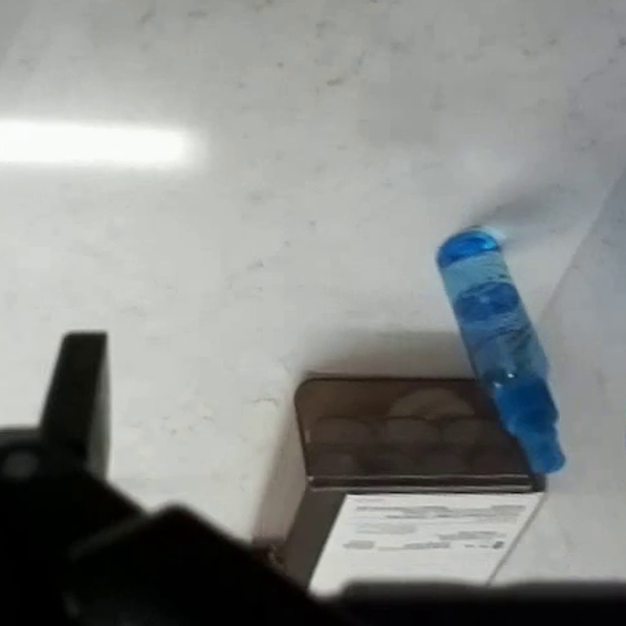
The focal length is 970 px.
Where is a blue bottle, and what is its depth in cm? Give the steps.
Pixel: (504, 352)
Opposite edges: (472, 366), (537, 340)
Size in the image = √((537 − 472)² + (366 − 340)²) = 70 px
Actual size ≈ 3.1 cm
Depth = focal length × actual size / size in the image = 970 × 3.1 / 70 = 43.0 cm
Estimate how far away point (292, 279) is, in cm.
48.5
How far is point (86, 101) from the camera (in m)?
0.401
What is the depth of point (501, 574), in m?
0.576
